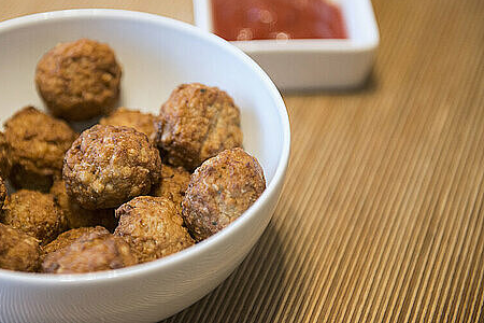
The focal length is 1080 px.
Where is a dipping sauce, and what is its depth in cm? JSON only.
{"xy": [272, 12], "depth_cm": 54.0}
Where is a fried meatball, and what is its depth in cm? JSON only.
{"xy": [110, 166], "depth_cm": 39.3}
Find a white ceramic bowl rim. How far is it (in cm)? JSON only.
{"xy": [70, 277], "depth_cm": 34.4}
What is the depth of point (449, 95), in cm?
51.9
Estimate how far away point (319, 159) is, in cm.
48.3
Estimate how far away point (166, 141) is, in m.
0.42
